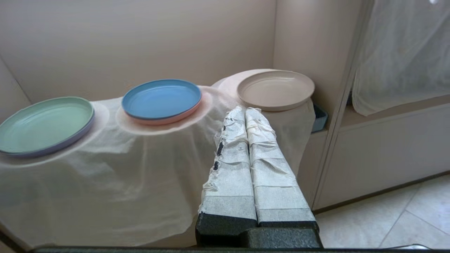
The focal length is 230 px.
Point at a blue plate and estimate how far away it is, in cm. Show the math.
Position in the image: (161, 98)
Endpoints: (122, 105), (200, 92)
Size in the image = sqrt((200 - 122)^2 + (105 - 92)^2) = 79 px
Physical size: about 19.6 cm
Depth = focal length * physical size / size in the image = 230 * 19.6 / 79 = 57.1 cm
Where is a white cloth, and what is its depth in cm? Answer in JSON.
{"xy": [108, 193], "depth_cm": 46.9}
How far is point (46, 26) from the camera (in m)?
0.61
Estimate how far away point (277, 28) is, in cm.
76.9
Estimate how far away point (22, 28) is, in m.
0.60
